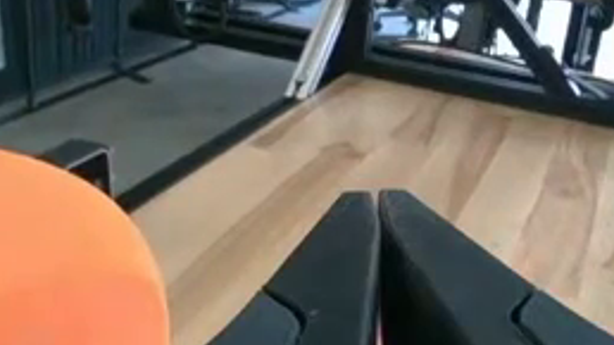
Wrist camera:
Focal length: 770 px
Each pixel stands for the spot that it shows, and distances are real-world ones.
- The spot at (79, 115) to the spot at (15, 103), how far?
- about 27.0 centimeters
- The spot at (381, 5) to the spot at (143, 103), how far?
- about 241.4 centimeters
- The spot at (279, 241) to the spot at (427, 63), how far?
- about 40.8 centimeters
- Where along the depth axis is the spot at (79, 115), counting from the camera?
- about 297.8 centimeters
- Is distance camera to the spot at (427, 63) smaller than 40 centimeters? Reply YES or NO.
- NO
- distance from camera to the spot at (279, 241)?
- about 48.9 centimeters
